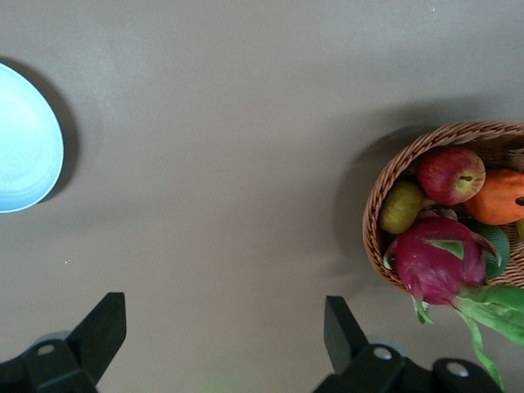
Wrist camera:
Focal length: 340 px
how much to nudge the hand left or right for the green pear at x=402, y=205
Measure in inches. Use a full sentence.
Centering the tool tip on the green pear at x=402, y=205 calls for a sideways translation of 7.9in right.
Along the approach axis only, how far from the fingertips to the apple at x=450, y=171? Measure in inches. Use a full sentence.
In the pointing direction, the distance still to close between the jaws and the apple at x=450, y=171 is 9.2in.
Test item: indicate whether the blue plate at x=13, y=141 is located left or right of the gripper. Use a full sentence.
Measured against the claw, the blue plate at x=13, y=141 lies left.
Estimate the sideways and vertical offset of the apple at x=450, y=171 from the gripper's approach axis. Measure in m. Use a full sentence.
To line the gripper up with the apple at x=450, y=171 in its own frame, it should move 0.248m right and 0.059m up.
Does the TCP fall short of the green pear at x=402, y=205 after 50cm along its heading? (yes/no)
no
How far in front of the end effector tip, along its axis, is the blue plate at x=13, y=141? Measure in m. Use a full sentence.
The blue plate at x=13, y=141 lies ahead of the gripper tips, along the gripper axis, by 0.285m.
